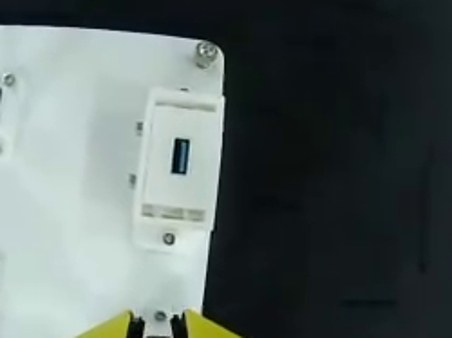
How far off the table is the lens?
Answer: 16.0cm
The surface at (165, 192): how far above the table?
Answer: 3.1cm
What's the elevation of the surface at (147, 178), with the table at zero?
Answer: 3.1cm
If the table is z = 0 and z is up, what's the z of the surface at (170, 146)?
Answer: 3.1cm
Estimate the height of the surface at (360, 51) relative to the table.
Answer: 0.0cm
